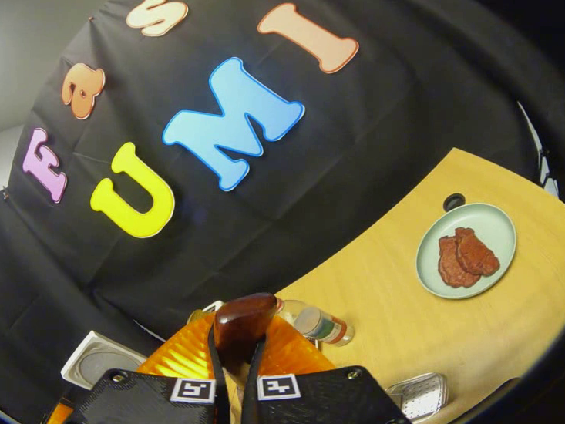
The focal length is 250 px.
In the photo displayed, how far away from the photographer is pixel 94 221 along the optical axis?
769 mm

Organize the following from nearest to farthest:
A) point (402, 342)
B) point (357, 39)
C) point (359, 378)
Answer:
point (359, 378), point (402, 342), point (357, 39)

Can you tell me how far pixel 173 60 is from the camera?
585 mm

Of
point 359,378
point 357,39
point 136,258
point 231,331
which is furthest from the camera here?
point 136,258

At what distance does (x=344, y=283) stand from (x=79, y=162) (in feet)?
3.313

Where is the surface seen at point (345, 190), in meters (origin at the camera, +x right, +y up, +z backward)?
(0.185, 0.070, -0.708)

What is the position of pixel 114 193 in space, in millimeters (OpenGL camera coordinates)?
(-594, 75, -746)

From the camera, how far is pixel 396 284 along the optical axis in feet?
1.524

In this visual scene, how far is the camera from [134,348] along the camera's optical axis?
0.861 metres

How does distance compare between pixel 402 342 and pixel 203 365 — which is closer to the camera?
pixel 203 365

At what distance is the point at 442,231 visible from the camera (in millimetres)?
429

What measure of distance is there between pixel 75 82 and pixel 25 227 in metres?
0.801

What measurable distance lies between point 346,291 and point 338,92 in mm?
580

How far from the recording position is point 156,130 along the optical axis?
0.671 meters

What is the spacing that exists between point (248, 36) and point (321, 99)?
1.002 feet

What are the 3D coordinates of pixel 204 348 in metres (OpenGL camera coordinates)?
(-0.031, -0.070, -0.093)

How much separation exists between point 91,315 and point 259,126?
3.771ft

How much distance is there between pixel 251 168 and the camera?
0.703 metres

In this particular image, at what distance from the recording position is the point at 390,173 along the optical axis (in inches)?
26.74

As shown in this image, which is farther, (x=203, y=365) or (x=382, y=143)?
(x=382, y=143)

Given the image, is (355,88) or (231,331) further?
(355,88)

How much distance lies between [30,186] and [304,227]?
1.200 metres

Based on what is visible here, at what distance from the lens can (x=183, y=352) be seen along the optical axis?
0.283 ft
